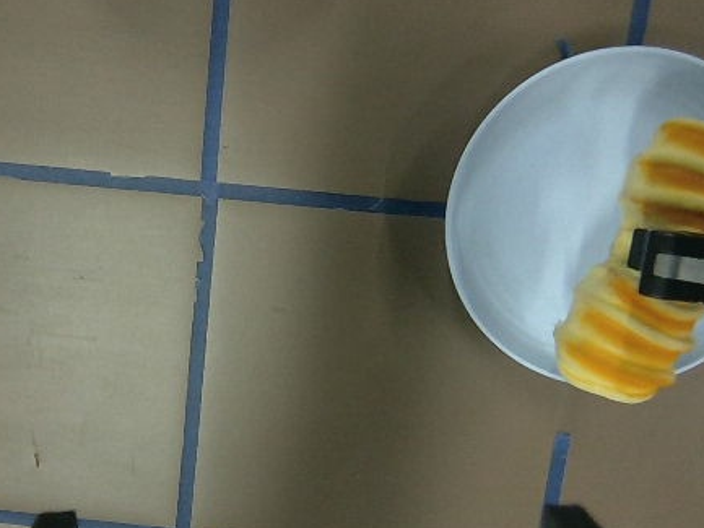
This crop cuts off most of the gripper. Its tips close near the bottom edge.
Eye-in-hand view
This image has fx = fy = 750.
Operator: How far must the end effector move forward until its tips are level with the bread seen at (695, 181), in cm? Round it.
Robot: 20 cm.
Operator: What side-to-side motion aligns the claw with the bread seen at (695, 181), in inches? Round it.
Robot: 8 in right.
